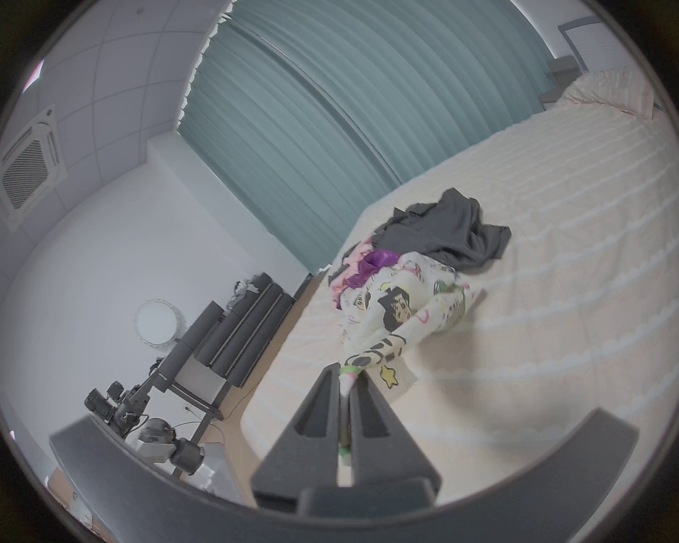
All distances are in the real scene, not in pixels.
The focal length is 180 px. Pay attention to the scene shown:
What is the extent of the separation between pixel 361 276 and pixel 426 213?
215mm

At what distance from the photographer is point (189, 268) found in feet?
5.807

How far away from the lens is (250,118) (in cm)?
133.0

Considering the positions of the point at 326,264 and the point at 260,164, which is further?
the point at 326,264

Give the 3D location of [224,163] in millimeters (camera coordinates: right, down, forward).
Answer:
(-1376, -1297, 1769)

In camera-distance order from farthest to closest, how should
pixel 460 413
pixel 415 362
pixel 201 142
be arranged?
pixel 201 142 > pixel 415 362 > pixel 460 413

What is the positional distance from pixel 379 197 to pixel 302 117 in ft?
3.149

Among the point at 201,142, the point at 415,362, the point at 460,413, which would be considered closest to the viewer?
the point at 460,413

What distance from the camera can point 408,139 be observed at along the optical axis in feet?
3.665

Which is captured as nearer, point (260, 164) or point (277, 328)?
point (260, 164)

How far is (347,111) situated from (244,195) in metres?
1.550

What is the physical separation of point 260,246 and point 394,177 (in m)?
1.680

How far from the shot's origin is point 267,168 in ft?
5.495

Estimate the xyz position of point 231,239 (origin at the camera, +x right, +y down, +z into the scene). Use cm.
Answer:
(-124.4, -37.8, 191.0)

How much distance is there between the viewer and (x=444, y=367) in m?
0.220

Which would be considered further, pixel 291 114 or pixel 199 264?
pixel 199 264

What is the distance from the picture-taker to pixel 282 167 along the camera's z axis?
5.329ft

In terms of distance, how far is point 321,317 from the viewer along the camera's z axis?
0.589 m

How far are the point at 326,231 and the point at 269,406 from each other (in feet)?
5.869

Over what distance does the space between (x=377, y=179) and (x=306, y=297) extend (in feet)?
5.039

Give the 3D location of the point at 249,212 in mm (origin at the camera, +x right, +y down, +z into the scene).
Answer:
(-1146, -761, 2133)

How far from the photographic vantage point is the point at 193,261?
5.979ft

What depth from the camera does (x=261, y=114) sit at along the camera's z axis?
1280 mm
